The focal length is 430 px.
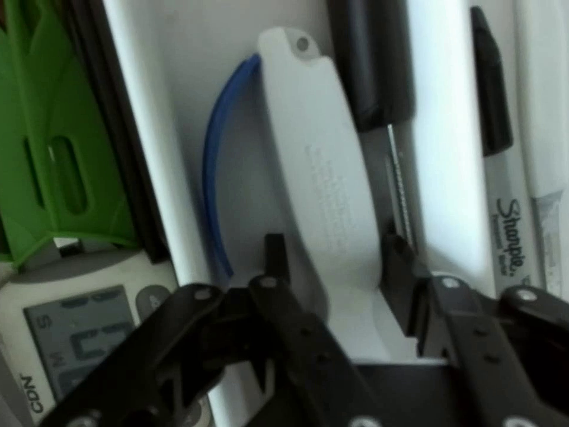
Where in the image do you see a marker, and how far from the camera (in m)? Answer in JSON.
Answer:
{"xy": [510, 196], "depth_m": 0.172}

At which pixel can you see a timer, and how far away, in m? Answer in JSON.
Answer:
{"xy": [71, 338], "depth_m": 0.147}

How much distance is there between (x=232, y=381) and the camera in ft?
0.47

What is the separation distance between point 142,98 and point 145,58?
0.01 metres

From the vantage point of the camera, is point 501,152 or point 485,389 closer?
point 485,389

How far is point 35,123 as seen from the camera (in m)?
0.13

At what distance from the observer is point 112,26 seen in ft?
0.35

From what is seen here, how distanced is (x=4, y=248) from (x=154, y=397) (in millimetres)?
95

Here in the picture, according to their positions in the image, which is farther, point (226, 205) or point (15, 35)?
point (226, 205)

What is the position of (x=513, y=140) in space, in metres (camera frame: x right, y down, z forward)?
(0.084, -0.027, 0.168)

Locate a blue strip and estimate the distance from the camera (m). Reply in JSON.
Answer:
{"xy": [209, 154], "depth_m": 0.147}

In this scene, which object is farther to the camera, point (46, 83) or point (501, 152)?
point (501, 152)

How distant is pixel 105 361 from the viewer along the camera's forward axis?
0.296ft

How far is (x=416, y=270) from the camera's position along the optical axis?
139 mm

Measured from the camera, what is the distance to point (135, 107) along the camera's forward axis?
11.3 cm

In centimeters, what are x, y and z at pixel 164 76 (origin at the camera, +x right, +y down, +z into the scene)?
(-3.9, -4.4, 13.8)

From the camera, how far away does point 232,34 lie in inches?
5.92

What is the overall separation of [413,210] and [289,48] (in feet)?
0.24

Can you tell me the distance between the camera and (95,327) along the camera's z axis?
148 mm

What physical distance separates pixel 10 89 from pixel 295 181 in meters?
0.10
